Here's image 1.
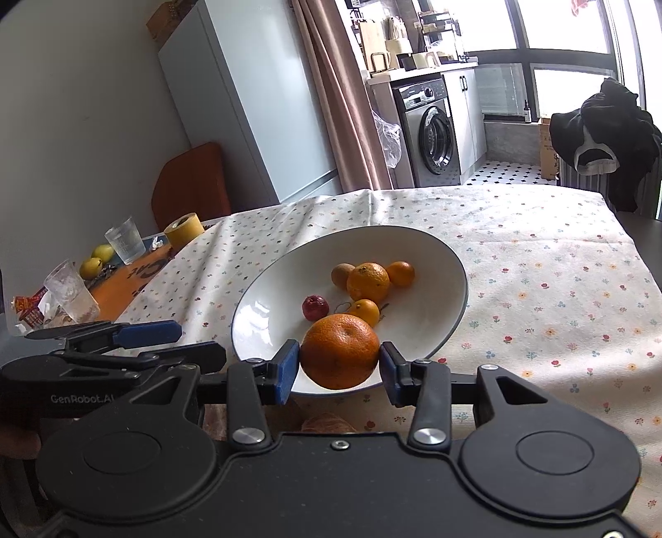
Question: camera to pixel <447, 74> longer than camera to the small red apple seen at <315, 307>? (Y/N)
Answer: Y

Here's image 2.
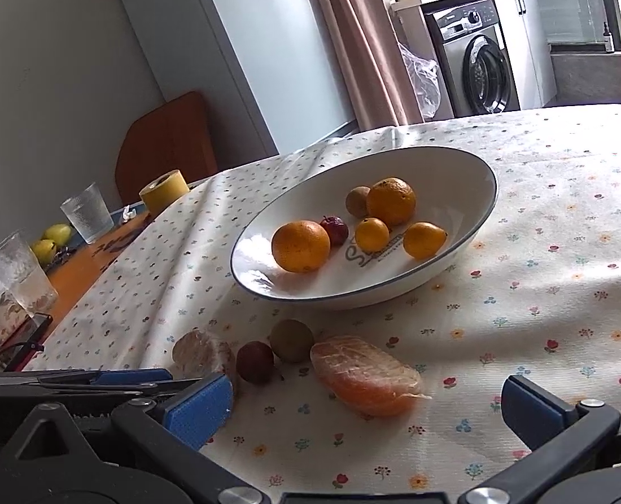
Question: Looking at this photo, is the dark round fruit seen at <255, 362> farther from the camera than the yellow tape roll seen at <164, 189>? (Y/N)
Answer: N

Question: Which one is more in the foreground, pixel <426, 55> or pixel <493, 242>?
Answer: Pixel <493, 242>

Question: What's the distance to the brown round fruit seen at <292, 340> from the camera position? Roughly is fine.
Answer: 251 millimeters

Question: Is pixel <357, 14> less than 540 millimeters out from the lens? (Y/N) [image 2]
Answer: N

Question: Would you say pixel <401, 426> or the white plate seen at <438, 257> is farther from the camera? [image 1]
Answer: The white plate seen at <438, 257>

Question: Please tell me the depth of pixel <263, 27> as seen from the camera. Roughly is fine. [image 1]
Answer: 836 millimeters

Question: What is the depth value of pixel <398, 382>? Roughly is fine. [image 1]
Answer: 96 millimeters

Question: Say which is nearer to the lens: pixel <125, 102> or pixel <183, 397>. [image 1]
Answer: Pixel <183, 397>

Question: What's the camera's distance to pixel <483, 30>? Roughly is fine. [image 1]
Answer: 1790 millimeters

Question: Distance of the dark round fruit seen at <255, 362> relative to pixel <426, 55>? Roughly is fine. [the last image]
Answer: 1597 millimeters

